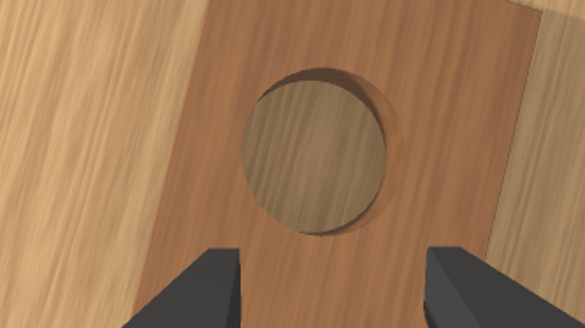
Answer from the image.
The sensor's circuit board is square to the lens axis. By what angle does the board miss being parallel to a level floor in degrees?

9

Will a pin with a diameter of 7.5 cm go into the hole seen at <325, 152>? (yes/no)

no

